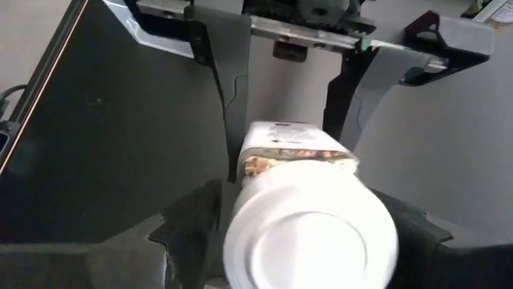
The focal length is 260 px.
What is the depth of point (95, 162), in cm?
33.6
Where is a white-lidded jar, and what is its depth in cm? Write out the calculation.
Location: (310, 239)
Endpoints: (231, 224), (393, 224)
Span in pixels = 393 - 231 = 162 px
True span ~ 4.0 cm
Depth = focal length * true span / span in pixels = 260 * 4.0 / 162 = 6.4 cm
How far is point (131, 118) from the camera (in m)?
0.357
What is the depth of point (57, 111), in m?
0.355
